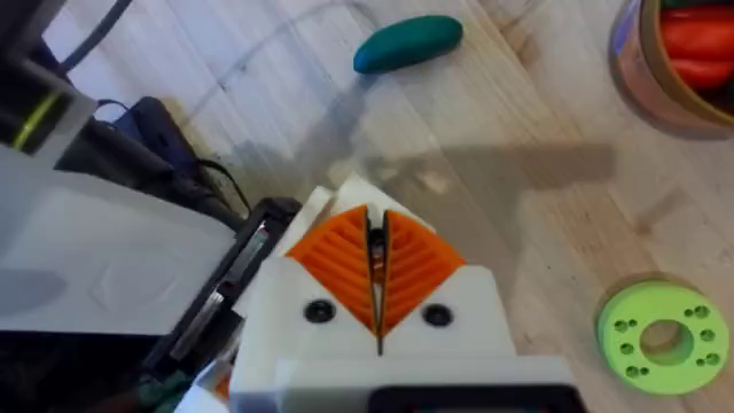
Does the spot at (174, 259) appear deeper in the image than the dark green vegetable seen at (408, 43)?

No

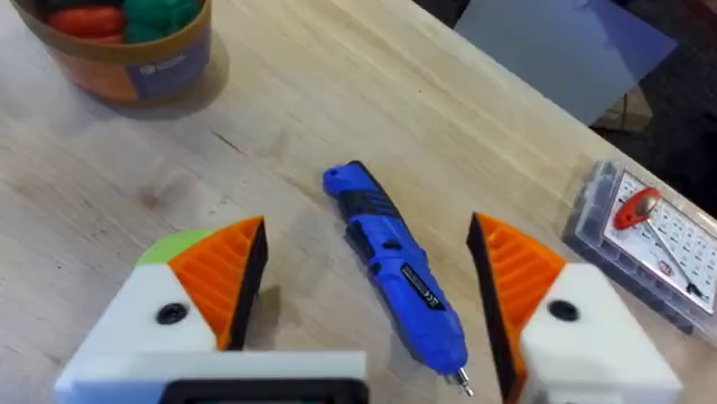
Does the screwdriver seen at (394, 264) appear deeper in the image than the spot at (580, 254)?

No

